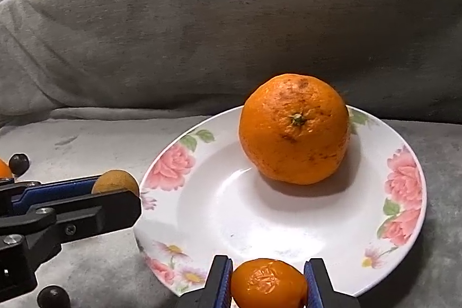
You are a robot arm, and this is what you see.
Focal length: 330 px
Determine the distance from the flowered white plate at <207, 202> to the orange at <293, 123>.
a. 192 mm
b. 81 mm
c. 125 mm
b

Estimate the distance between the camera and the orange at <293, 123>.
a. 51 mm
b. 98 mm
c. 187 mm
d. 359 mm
c

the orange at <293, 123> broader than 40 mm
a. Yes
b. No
a

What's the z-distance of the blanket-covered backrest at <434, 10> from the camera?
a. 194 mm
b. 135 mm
a

